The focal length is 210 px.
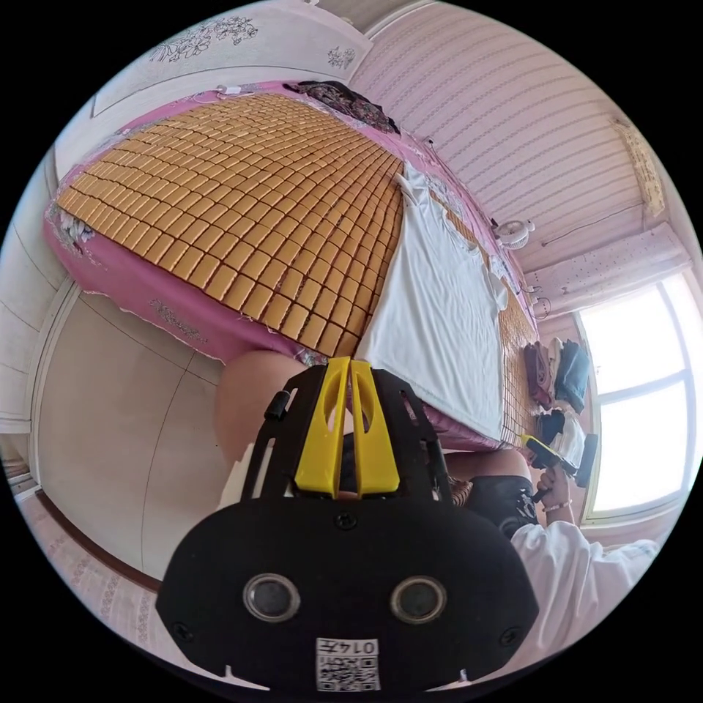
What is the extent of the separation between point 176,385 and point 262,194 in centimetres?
67.2

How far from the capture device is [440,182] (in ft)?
2.989

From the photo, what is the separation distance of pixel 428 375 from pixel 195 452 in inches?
30.56

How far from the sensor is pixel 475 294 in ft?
2.104

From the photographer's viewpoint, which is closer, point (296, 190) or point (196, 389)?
point (296, 190)

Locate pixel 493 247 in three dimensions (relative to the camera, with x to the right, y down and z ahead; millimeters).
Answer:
(956, -768, 1104)

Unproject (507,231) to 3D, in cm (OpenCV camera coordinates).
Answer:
(121.4, -100.9, 116.6)

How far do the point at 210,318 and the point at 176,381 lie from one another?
21.92 inches

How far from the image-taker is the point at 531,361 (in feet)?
2.900

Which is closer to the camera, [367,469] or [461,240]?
[367,469]

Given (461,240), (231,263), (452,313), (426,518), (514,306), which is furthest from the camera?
(514,306)

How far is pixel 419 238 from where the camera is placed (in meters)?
0.492

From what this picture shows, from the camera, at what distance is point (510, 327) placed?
83.7 centimetres

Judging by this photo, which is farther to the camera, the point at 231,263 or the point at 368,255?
the point at 368,255

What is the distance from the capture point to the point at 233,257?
23.2 cm

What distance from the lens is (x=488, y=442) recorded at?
565 mm

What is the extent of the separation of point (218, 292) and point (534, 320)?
2.145 m

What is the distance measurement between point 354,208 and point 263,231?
0.226 metres

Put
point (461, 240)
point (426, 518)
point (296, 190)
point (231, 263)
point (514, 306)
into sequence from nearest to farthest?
point (426, 518)
point (231, 263)
point (296, 190)
point (461, 240)
point (514, 306)

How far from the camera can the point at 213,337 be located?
0.289m

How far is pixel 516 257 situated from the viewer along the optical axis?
1.760 m

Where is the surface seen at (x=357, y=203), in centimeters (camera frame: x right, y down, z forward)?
(0.7, -35.4, 39.1)

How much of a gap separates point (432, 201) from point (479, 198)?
5.747 ft
